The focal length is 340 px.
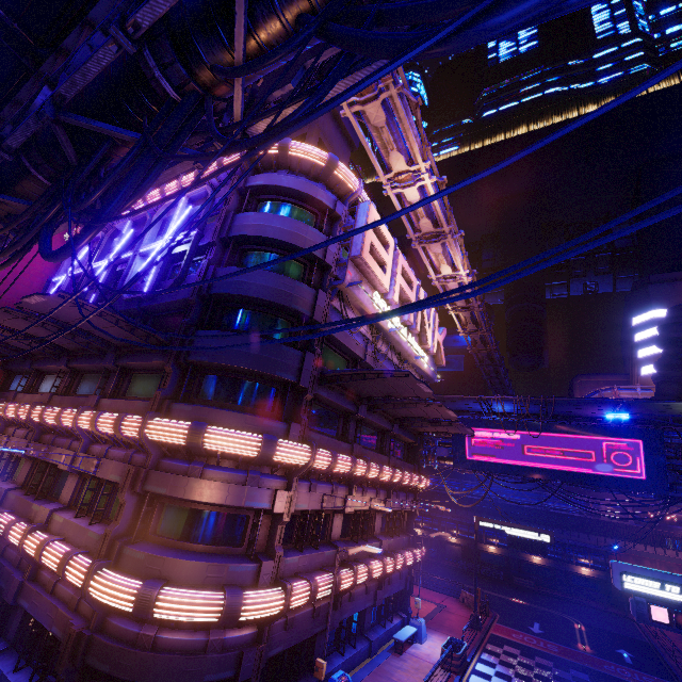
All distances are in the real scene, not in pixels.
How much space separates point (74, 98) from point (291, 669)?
19.2 metres

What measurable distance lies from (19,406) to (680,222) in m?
95.9

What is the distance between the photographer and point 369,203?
1695cm

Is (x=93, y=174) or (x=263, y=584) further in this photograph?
(x=263, y=584)

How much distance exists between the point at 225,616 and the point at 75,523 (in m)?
7.27

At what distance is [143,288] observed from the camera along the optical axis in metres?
16.7

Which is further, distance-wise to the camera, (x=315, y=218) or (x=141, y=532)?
(x=315, y=218)

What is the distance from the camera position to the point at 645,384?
45.8 metres

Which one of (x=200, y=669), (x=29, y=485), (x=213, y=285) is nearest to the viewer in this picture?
(x=200, y=669)

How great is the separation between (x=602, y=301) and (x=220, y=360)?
91132 mm

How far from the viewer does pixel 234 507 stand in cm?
1181

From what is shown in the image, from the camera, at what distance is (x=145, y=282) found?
16.8 metres

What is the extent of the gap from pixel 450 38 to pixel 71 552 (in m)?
16.3

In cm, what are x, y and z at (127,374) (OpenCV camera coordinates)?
(-1015, 159, 1620)

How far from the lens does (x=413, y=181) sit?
60.3 feet

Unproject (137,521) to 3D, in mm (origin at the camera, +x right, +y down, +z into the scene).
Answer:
(-7009, 6236, 11773)

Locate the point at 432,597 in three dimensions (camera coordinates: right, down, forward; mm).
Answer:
(7953, 22371, 29766)

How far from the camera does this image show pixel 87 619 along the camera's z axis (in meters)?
11.0

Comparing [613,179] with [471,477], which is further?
[613,179]

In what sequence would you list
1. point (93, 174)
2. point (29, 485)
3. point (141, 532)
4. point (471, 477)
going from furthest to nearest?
1. point (471, 477)
2. point (29, 485)
3. point (141, 532)
4. point (93, 174)

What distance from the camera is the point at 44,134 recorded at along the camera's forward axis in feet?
24.6

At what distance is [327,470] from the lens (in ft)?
46.8

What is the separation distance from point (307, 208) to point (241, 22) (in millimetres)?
12671
